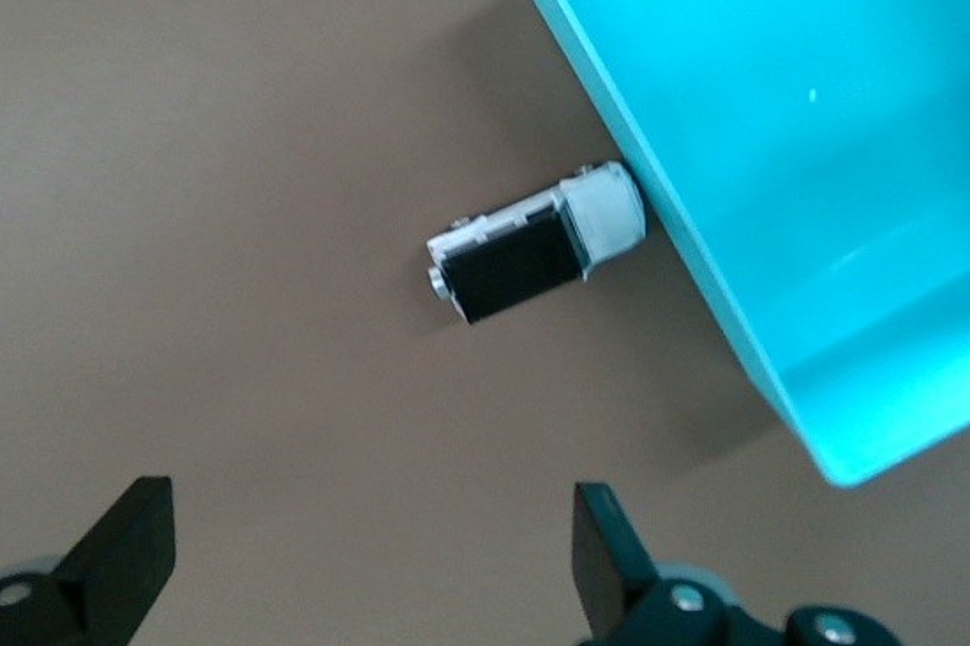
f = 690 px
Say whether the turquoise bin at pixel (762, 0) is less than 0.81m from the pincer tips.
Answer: yes
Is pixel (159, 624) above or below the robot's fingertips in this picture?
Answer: below
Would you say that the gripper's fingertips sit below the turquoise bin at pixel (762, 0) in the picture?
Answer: yes
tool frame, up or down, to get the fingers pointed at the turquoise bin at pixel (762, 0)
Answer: up
